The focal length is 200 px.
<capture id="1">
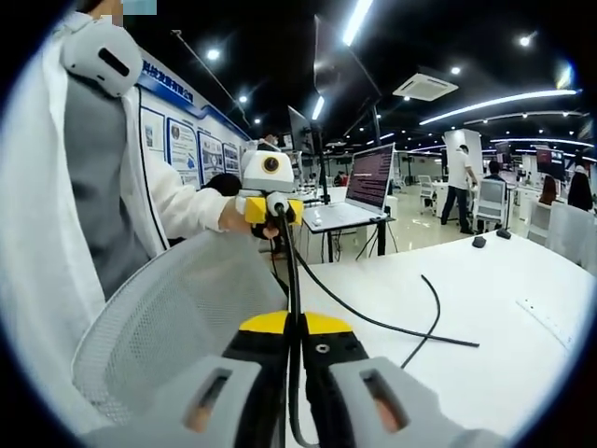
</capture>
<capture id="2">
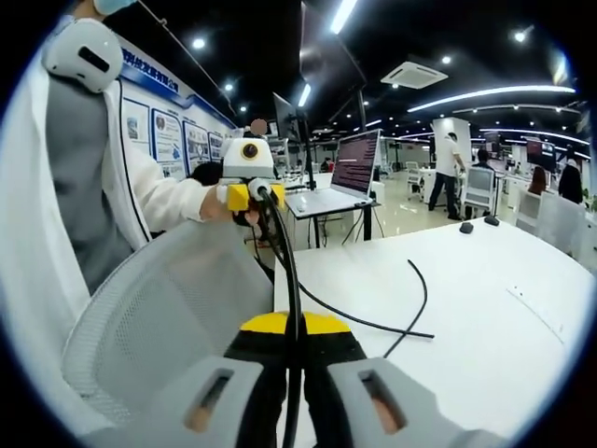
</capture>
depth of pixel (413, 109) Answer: 13.0 feet
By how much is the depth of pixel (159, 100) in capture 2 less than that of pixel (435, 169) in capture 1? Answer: 10.0 feet
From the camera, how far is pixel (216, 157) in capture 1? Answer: 9.5 feet
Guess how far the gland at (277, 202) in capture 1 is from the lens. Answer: 0.6 feet
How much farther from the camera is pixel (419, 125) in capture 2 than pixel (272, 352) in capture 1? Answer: 14.6 feet
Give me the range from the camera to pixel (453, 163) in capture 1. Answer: 8.4 feet
